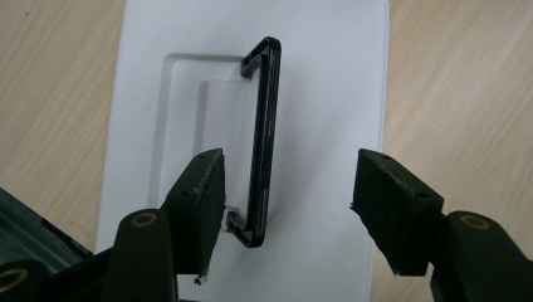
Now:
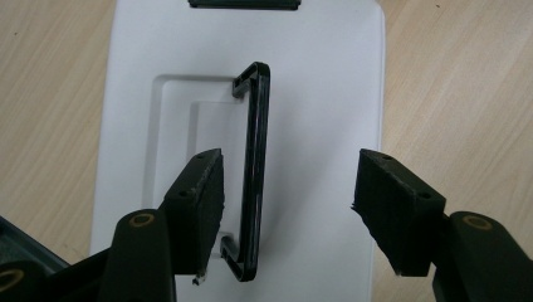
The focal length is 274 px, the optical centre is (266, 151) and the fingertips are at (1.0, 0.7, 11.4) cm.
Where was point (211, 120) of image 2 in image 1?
[220, 99]
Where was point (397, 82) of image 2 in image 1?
[400, 67]
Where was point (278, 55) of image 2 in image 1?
[287, 35]
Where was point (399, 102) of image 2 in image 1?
[401, 86]
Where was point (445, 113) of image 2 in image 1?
[445, 98]
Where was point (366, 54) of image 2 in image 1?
[371, 37]
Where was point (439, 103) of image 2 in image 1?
[439, 88]
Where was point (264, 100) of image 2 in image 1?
[275, 75]
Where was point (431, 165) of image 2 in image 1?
[432, 148]
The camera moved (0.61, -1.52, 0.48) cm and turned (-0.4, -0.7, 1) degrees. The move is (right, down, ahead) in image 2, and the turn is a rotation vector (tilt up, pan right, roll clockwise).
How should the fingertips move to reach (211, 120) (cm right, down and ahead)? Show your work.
Same point in image 1: (220, 99)
Lens distortion: small
With the camera's turn undone = (220, 99) rotated by (0.4, 0.7, -1) degrees = (222, 98)
Parallax in y = 98 - 120 = -22 px
Pixels from centre = 98 - 151 = -53 px
Depth = (focal length · move down - pixels from centre · move ahead) / parallax = (274 · (-1.52) - (-53) · 0.48) / (-22) = (-416.48 - (-25.44)) / (-22) = -391.04 / (-22) = 17.8 cm
Right of the camera = (x - centre x) · depth / focal length = (211 - 266) · 17.8 / 274 = -3.6 cm
Down from the camera = (y - centre y) · depth / focal length = (120 - 151) · 17.8 / 274 = -2.0 cm
From the fingertips = (right, down, depth) - fingertips = (-3.6, -2.0, 17.8) - (1.0, 0.7, 11.4) = (-4.6, -2.7, 6.4) cm
Is that point where the fingertips would close? no
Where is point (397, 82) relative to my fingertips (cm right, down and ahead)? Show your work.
Same point in image 1: (400, 67)
Lens distortion: small
With the camera's turn undone = (400, 67) rotated by (0.4, 0.7, -1) degrees = (403, 62)
Parallax in y = 62 - 82 = -20 px
Pixels from centre = 62 - 151 = -89 px
Depth = (focal length · move down - pixels from centre · move ahead) / parallax = (274 · (-1.52) - (-89) · 0.48) / (-20) = (-416.48 - (-42.72)) / (-20) = -373.76 / (-20) = 18.7 cm
Right of the camera = (x - centre x) · depth / focal length = (397 - 266) · 18.7 / 274 = 8.9 cm
Down from the camera = (y - centre y) · depth / focal length = (82 - 151) · 18.7 / 274 = -4.7 cm
From the fingertips = (right, down, depth) - fingertips = (8.9, -4.7, 18.7) - (1.0, 0.7, 11.4) = (7.9, -5.4, 7.3) cm
Is that point where the fingertips would close? no
